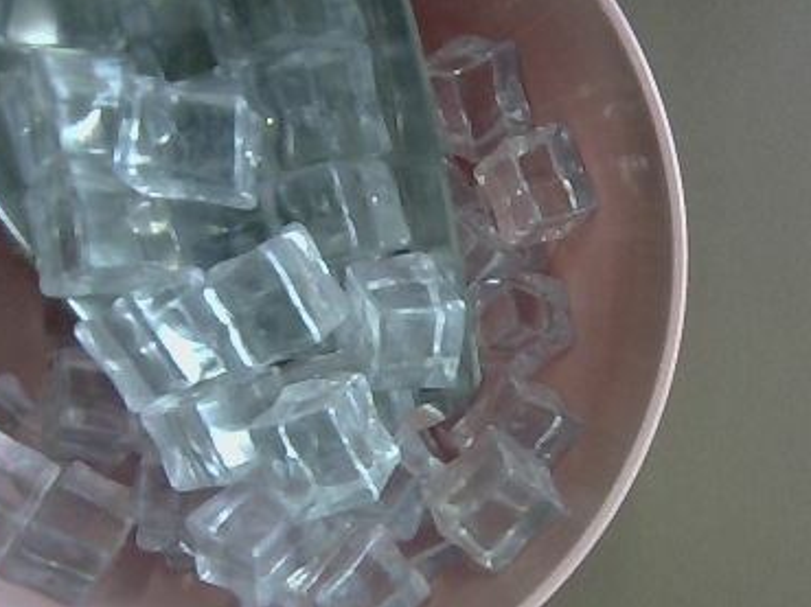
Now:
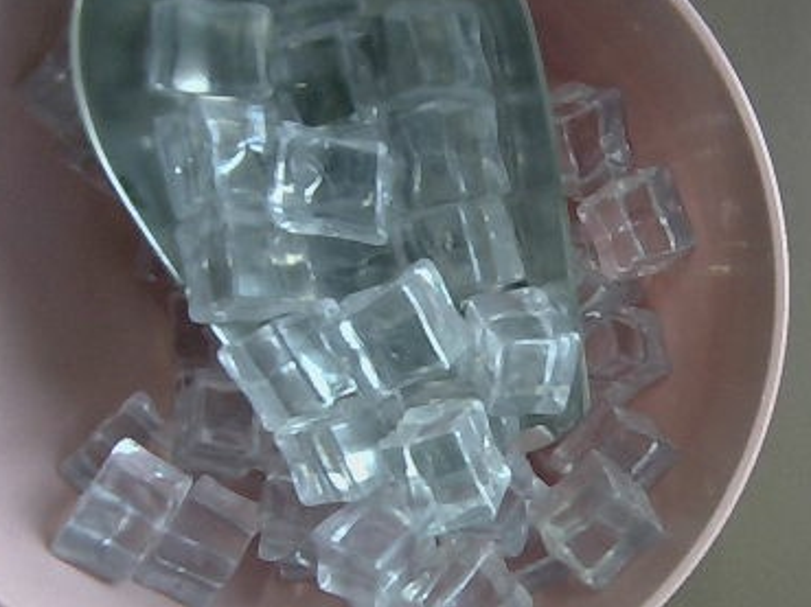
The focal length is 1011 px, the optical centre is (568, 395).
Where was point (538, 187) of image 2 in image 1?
[417, 145]
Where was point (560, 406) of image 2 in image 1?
[449, 379]
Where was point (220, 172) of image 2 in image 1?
[68, 131]
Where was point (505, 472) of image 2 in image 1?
[393, 451]
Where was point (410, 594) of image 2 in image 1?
[294, 583]
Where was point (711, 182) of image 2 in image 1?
[610, 140]
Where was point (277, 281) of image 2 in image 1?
[138, 251]
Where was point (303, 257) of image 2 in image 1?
[167, 224]
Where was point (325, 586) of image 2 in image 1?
[206, 577]
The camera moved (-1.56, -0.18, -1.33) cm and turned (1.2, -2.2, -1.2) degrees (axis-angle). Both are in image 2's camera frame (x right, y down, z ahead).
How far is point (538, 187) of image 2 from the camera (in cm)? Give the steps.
In image 1: (417, 145)
Lens distortion: small
With the camera's turn undone = (417, 145) rotated by (-1.2, 2.2, 1.2) degrees = (462, 166)
Disparity in x = 462 − 538 = -76 px
Pixels from centre = 462 − 568 = -106 px
Depth = (focal length × move right − pixels from centre × move ahead) ÷ disparity = (1011 × (-1.56) − (-106) × (-1.33)) ÷ (-76) = (-1577.16 − 140.98) ÷ (-76) = -1718.14 ÷ (-76) = 22.6 cm
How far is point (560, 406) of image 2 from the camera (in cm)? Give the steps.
In image 1: (449, 379)
Lens distortion: small
With the camera's turn undone = (449, 379) rotated by (-1.2, 2.2, 1.2) degrees = (488, 398)
Disparity in x = 488 − 560 = -72 px
Pixels from centre = 488 − 568 = -80 px
Depth = (focal length × move right − pixels from centre × move ahead) ÷ disparity = (1011 × (-1.56) − (-80) × (-1.33)) ÷ (-72) = (-1577.16 − 106.4) ÷ (-72) = -1683.56 ÷ (-72) = 23.4 cm
